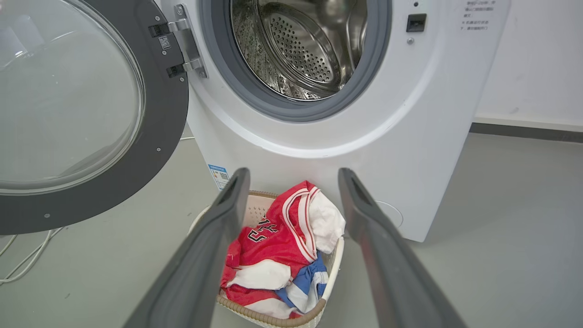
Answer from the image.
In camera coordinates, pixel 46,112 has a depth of 348 mm.
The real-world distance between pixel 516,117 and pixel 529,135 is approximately 95 mm.
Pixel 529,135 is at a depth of 795 mm.
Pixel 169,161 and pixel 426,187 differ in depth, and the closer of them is pixel 426,187.
